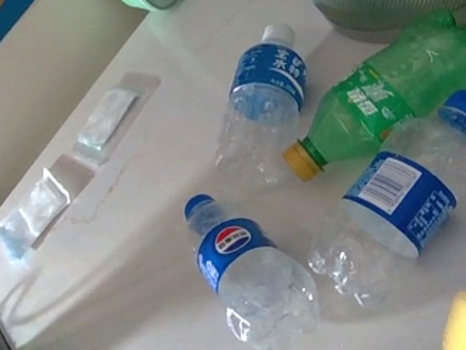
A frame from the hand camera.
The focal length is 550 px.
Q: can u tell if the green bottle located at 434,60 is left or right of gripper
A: Confirmed: right.
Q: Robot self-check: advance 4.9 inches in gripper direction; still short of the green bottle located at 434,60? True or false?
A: true
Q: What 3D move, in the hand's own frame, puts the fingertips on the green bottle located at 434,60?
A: You'd move 7.3 inches to the right, 2.5 inches down and 11.6 inches forward.
